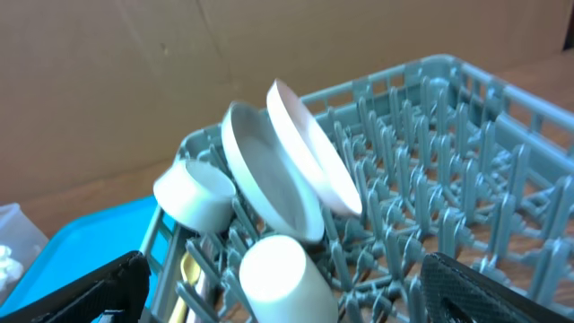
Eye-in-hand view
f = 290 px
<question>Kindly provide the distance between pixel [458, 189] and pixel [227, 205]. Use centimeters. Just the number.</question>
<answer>30.0</answer>
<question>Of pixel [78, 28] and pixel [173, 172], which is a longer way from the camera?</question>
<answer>pixel [78, 28]</answer>
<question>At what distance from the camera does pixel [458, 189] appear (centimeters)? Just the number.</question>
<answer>37.2</answer>
